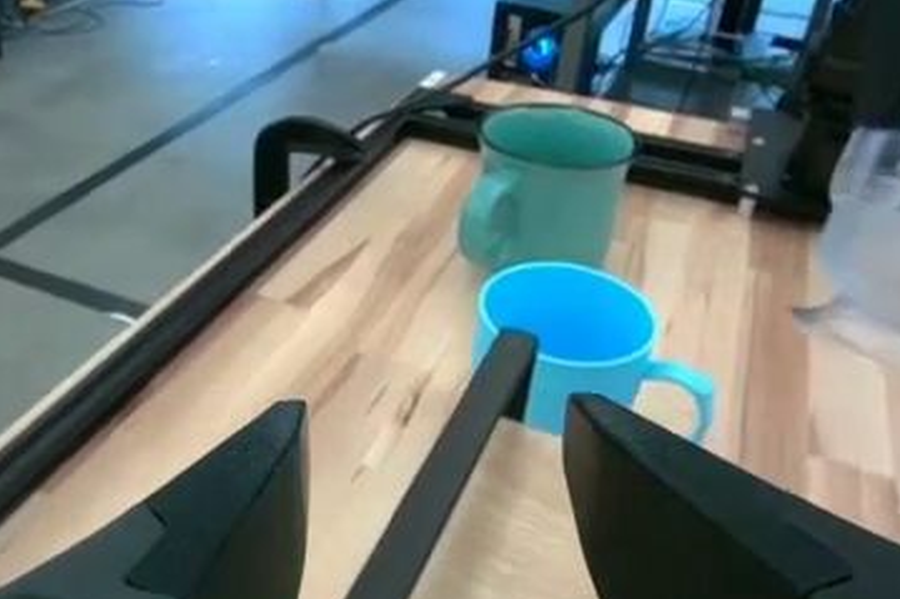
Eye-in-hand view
In order to be centred horizontally, the handle at pixel (665, 372) would have to be shifted to the left.
camera-frame move from the blue mug at pixel (555, 299) to the handle at pixel (665, 372): 4.0 cm right, 3.4 cm down and 5.2 cm back
